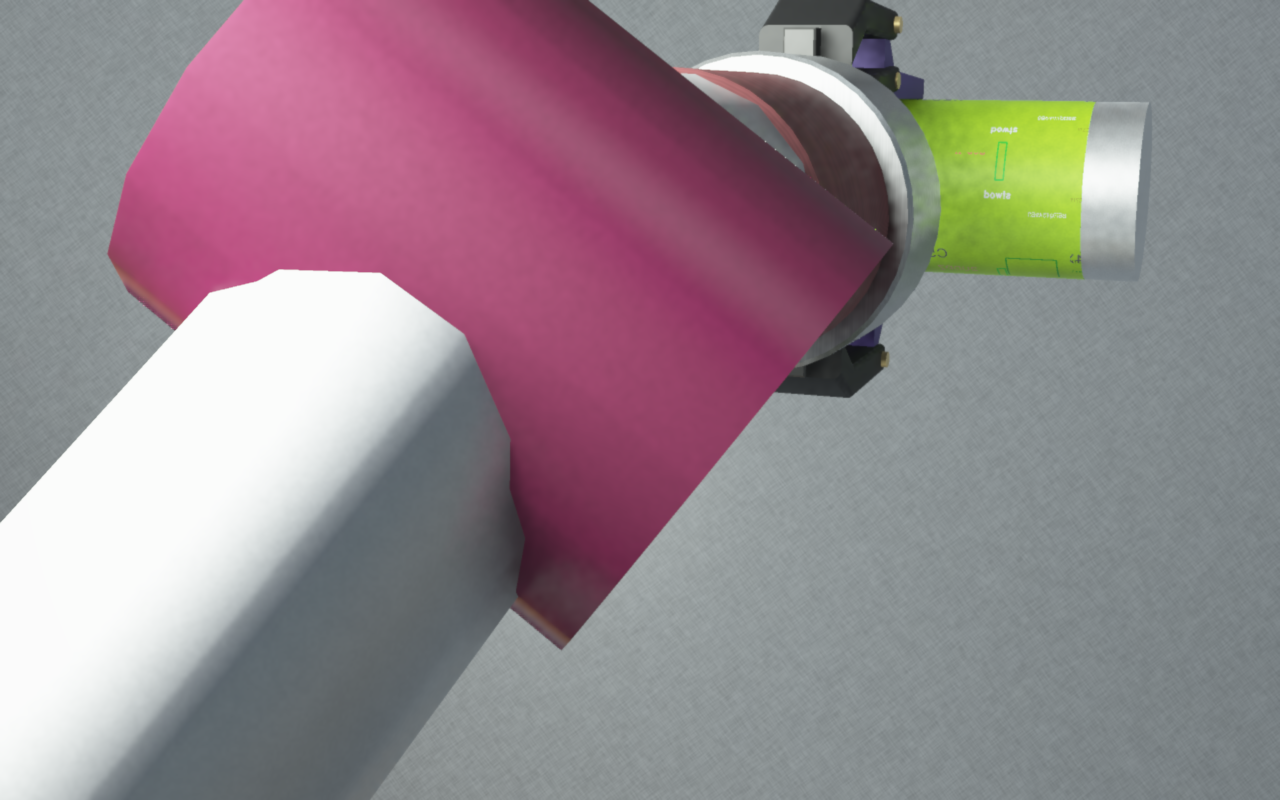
The scene depth at the spot at (1077, 83) is 1473 millimetres.
The range from the camera to the spot at (1136, 114) is 467 millimetres.
The distance from the camera to the spot at (1050, 49) minus the distance to the spot at (879, 349) comes out to 1015 millimetres.
The z-distance from the camera to the spot at (232, 276) is 226 millimetres.
The z-distance from the camera to the spot at (1099, 228) is 465 millimetres.
